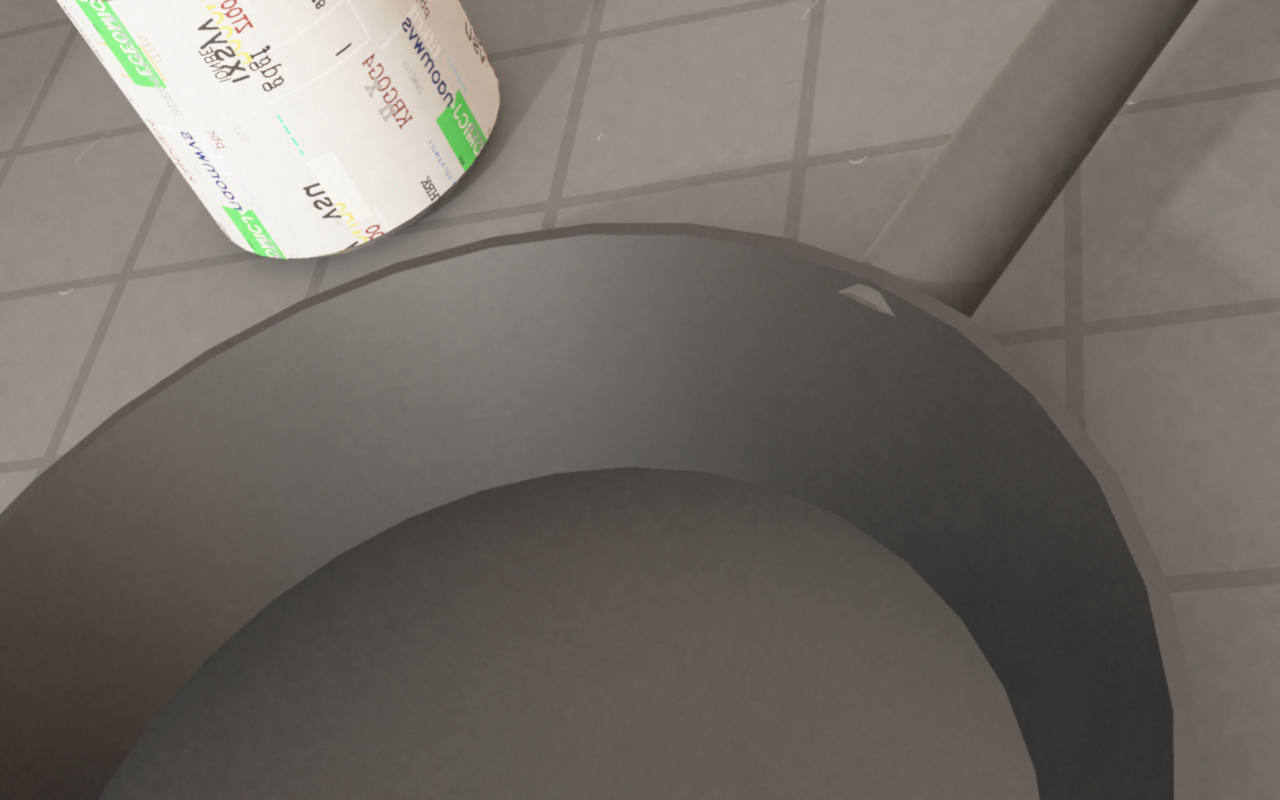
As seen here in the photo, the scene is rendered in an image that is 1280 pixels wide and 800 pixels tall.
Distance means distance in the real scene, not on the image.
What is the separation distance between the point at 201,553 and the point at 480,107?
0.439 feet

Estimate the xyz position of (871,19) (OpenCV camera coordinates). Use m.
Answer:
(0.054, -0.089, 0.439)

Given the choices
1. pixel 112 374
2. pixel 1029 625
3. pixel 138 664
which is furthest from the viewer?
pixel 112 374

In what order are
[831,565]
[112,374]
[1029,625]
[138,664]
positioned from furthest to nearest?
[112,374]
[138,664]
[831,565]
[1029,625]

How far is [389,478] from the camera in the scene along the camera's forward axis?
0.38 m

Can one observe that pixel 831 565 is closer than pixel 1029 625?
No

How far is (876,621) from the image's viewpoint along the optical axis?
0.33 m

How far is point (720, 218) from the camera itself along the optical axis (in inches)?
16.25

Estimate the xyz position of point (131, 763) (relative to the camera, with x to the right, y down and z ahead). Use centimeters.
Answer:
(-9.9, 7.1, 36.5)

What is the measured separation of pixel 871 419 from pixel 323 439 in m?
0.11

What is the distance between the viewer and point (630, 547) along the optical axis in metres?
0.36

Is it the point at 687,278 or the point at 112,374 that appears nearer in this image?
the point at 687,278

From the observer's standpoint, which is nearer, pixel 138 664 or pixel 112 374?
pixel 138 664

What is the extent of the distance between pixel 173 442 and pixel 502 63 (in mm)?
155

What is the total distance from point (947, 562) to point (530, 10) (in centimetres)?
22.8

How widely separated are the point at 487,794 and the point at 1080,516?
0.12 metres

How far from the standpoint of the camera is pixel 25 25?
0.58 m

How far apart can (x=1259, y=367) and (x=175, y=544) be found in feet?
0.69

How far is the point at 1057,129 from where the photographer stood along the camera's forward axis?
32.5cm

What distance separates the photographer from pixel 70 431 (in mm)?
444

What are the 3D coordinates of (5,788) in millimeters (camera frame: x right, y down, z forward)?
(-119, 73, 352)

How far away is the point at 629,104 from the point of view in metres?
0.45

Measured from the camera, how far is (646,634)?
0.34m
